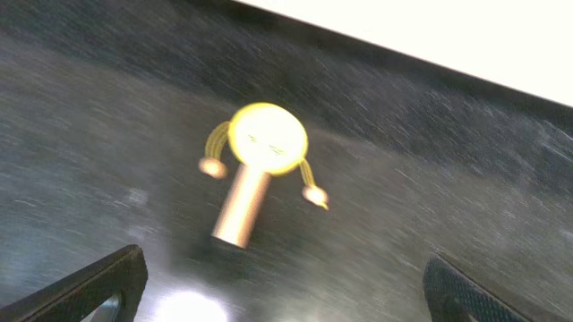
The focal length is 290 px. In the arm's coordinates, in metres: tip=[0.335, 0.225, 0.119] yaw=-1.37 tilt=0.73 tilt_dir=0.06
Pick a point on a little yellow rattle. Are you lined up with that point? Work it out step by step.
Little yellow rattle: at (255, 170)
Where the gripper would land if it went straight down: (266, 241)
Gap right in the picture ≈ -0.011 m
Gap up in the picture ≈ 0.048 m
Picture right, in the arm's axes = (cos(yaw), sin(yaw)) = (cos(-1.37), sin(-1.37)) = (0.199, -0.980)
Picture up, in the arm's axes = (-sin(yaw), cos(yaw)) = (0.980, 0.199)
Move = gap right * picture right + gap up * picture up = -0.011 * (0.199, -0.980) + 0.048 * (0.980, 0.199) = (0.045, 0.020) m
Target = tip + move = (0.335, 0.225) + (0.045, 0.020) = (0.380, 0.245) m
Distance to move = sqrt(0.045^2 + 0.020^2) = 0.049 m
Lined up (within 0.02 m)? 0.049 >= 0.02, so no
